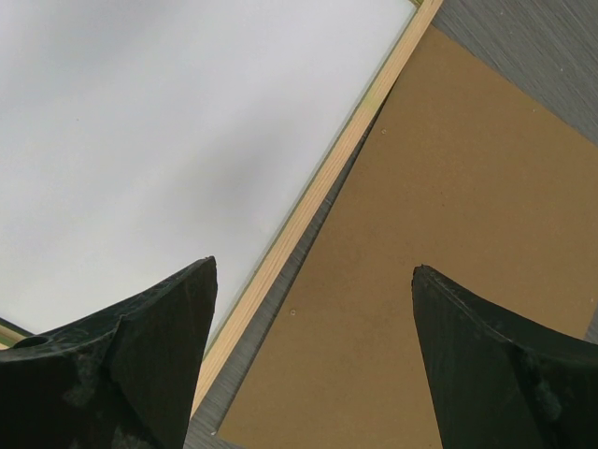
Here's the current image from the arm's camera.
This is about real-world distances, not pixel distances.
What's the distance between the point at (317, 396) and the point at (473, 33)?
14.4in.

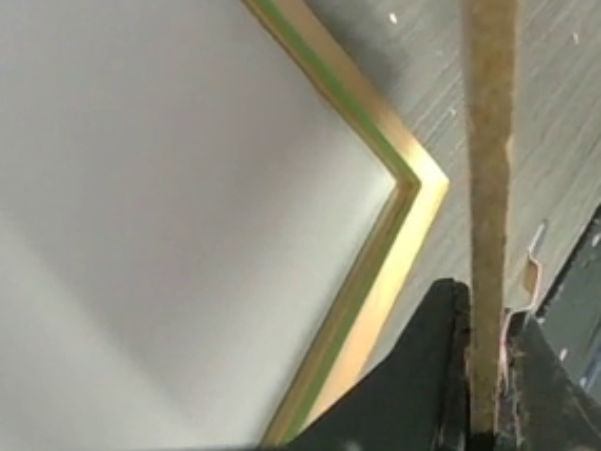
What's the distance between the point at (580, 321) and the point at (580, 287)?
0.9in.

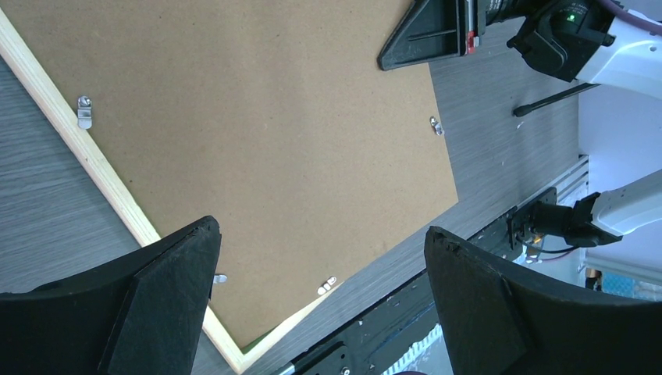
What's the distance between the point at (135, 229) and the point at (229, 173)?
3.6in.

